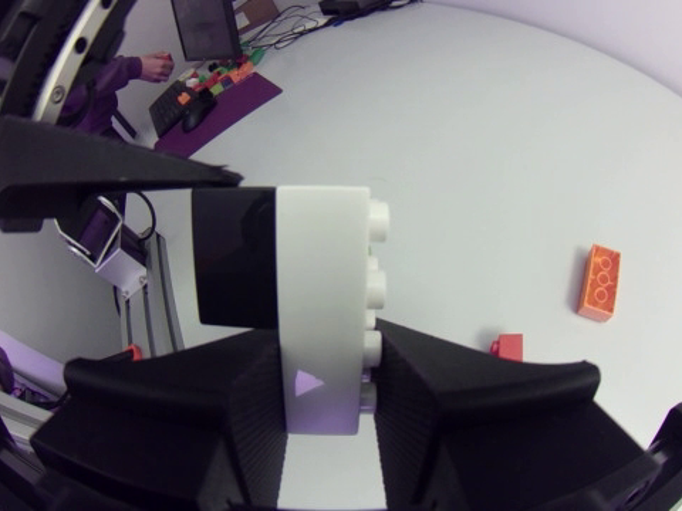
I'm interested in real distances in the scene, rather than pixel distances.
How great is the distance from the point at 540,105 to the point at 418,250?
0.292 metres

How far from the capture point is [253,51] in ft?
2.699

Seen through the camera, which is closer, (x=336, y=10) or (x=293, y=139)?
(x=293, y=139)

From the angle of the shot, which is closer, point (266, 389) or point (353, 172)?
point (266, 389)

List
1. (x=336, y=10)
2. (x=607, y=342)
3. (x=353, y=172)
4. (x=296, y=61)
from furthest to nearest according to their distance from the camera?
(x=336, y=10), (x=296, y=61), (x=353, y=172), (x=607, y=342)

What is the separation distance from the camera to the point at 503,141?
34.9 centimetres

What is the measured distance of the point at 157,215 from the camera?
21.21 inches

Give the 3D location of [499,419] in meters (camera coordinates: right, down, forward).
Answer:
(0.027, 0.028, 0.045)

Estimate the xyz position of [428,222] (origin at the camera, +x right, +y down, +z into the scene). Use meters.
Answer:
(0.091, -0.034, 0.329)

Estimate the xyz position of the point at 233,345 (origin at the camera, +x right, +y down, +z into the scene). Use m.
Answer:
(-0.027, 0.023, 0.077)

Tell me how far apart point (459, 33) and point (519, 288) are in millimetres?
584

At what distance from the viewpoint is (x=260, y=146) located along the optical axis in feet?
1.720

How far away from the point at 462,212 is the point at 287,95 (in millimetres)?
464

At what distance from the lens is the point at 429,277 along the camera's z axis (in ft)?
0.973

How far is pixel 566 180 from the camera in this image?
0.290m

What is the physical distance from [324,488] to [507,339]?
7.58 inches

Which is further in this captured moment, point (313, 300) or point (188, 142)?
point (188, 142)

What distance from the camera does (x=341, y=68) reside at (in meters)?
0.590

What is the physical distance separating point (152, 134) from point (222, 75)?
0.932 ft

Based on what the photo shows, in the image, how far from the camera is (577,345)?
211mm

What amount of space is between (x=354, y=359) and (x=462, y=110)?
0.432 meters

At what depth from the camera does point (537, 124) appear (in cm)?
34.4

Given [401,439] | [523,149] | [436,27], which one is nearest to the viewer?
[401,439]
